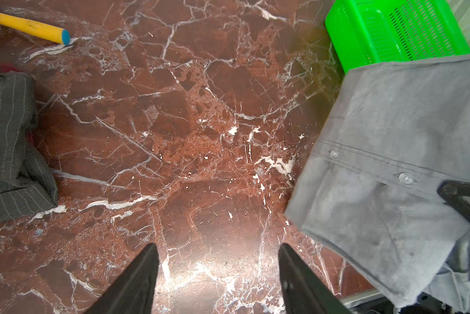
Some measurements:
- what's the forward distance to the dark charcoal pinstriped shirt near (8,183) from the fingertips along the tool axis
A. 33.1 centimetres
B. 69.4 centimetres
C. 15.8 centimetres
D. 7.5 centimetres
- C
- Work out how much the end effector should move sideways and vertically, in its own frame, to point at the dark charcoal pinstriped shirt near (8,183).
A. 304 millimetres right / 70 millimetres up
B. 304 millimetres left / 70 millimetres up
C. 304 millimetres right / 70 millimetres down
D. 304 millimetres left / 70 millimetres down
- D
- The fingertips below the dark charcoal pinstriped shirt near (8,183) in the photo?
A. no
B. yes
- B
